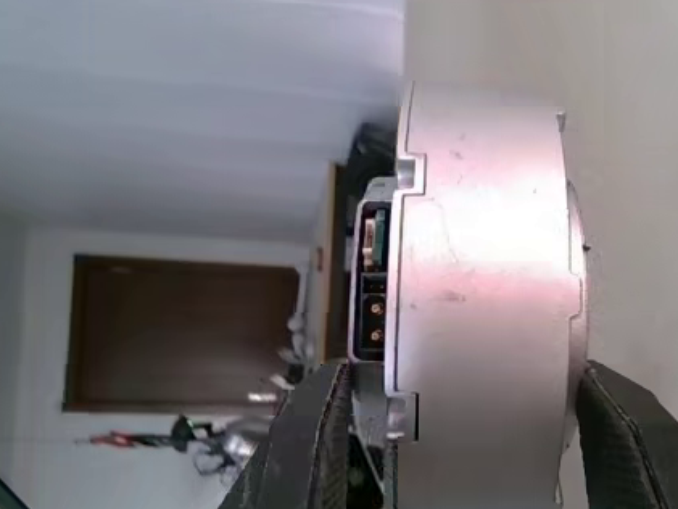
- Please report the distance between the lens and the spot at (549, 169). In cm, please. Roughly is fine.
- 10 centimetres, roughly.
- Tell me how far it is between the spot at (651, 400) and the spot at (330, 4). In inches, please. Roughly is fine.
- I get 39 inches.
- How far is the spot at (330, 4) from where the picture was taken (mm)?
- Around 983 millimetres.
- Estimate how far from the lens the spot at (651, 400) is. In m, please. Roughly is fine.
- Around 0.08 metres.
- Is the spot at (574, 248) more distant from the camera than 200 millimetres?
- no
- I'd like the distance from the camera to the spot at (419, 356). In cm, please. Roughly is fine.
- Estimated at 9 centimetres.
